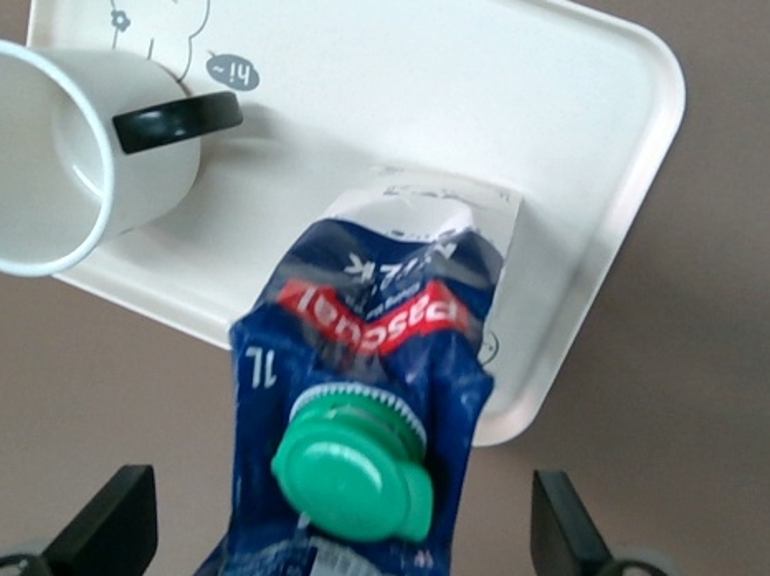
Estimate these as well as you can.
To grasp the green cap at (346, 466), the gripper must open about 3.2cm.
